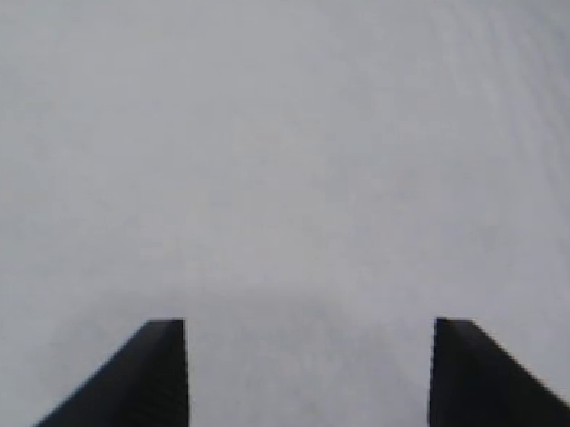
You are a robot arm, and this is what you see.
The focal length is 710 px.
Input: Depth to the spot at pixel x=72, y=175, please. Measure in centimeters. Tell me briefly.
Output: Somewhere near 22 cm.
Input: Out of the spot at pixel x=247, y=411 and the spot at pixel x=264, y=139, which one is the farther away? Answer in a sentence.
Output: That would be the spot at pixel x=264, y=139.
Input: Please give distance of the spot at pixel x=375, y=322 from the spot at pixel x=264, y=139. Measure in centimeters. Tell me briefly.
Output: roughly 7 cm
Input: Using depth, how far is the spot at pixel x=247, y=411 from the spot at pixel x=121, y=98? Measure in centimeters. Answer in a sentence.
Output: I get 11 cm.
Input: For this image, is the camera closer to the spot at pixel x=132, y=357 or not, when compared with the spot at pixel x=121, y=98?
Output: Yes.
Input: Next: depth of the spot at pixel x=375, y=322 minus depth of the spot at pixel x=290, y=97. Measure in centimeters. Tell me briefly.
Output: Just about -4 cm.
